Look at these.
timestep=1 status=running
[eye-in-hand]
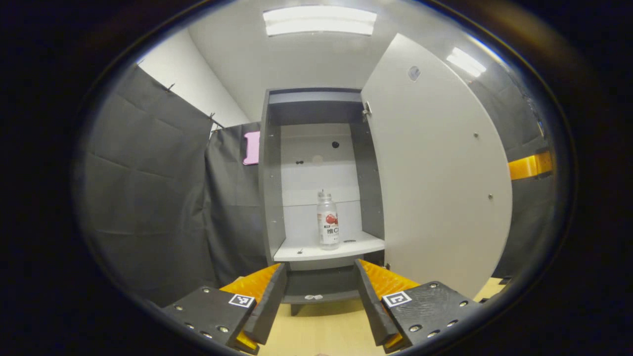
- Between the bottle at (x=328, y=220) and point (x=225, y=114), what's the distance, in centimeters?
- About 246.4cm.
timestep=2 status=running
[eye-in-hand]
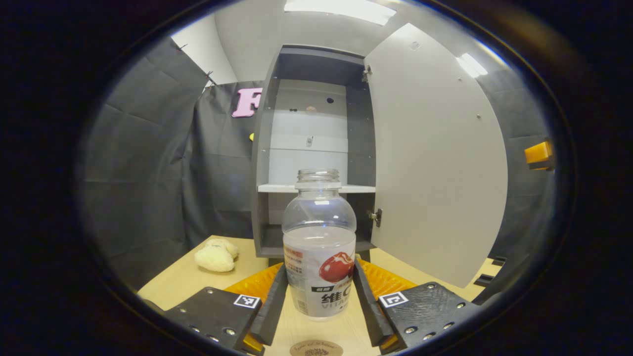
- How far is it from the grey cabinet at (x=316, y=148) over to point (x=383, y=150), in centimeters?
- I get 36.0cm.
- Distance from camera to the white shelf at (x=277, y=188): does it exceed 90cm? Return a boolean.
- false
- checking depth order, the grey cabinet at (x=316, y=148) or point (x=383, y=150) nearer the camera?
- Point (x=383, y=150) is nearer the lens.
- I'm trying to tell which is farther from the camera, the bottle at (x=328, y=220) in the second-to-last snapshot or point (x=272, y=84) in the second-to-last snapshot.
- Point (x=272, y=84) in the second-to-last snapshot is deeper.
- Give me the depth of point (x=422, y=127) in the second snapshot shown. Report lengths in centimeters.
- Maybe 27.9cm.
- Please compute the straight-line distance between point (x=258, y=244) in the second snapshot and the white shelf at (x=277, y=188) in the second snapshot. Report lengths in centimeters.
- My estimate is 19.0cm.
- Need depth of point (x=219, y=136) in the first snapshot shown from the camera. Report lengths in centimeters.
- Its depth is about 126.5cm.
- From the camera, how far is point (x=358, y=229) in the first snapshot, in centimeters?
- That's 71.9cm.
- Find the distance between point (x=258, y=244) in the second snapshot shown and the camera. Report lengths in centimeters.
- About 38.8cm from the camera.
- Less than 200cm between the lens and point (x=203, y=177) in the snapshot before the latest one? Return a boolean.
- true
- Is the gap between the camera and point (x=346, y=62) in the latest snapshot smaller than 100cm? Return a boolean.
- true
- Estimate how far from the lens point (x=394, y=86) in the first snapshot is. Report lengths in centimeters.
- Roughly 30.9cm.
